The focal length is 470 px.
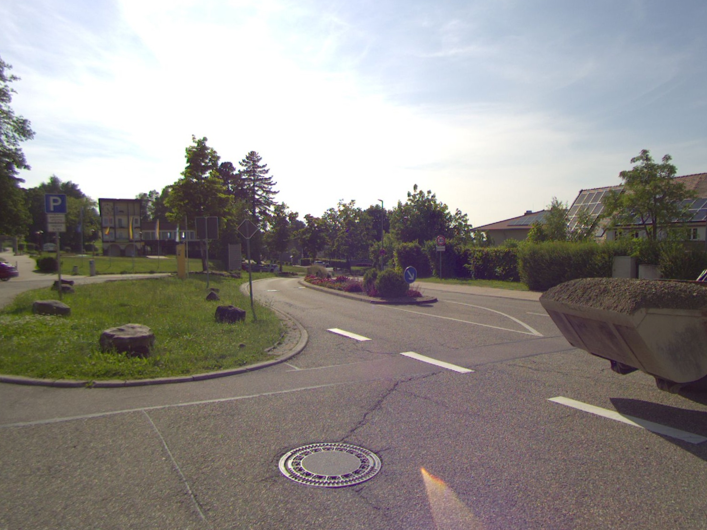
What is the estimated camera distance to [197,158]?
36132mm

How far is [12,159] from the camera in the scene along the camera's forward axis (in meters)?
39.8

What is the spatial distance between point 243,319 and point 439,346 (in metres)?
4.45

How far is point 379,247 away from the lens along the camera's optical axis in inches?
1882

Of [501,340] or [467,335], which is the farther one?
[467,335]

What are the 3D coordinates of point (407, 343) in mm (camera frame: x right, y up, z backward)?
(978, -1355, -8356)

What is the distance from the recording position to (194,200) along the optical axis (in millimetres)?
35751

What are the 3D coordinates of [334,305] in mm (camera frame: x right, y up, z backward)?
(-619, -1242, -15054)

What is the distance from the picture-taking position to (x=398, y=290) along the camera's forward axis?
58.2 feet

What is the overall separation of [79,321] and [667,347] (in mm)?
9060

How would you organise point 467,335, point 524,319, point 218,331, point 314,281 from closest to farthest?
point 218,331, point 467,335, point 524,319, point 314,281

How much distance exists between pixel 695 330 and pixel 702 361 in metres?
0.27

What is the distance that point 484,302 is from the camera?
51.5ft

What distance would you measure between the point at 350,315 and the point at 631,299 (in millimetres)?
8693

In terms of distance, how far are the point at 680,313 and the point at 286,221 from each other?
62.0 m

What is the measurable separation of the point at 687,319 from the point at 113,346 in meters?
7.01

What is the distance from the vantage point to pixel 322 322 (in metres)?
11.2

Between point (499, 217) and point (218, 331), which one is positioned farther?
point (499, 217)

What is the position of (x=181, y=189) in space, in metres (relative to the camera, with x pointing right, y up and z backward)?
(-12.40, 5.21, -33.86)

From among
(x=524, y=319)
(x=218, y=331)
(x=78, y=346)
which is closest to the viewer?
(x=78, y=346)

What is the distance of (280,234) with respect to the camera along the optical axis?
6089 cm

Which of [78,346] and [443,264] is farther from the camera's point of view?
[443,264]

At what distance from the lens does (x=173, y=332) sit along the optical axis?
8112 millimetres
